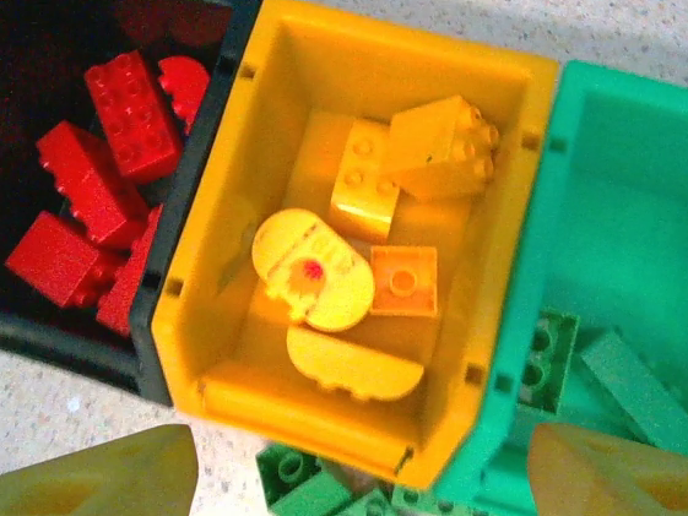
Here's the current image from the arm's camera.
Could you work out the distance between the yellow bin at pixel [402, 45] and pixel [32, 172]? approx. 0.194 meters
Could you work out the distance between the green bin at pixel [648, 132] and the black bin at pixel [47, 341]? approx. 0.274 meters
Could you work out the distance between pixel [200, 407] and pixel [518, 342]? approx. 0.137 meters
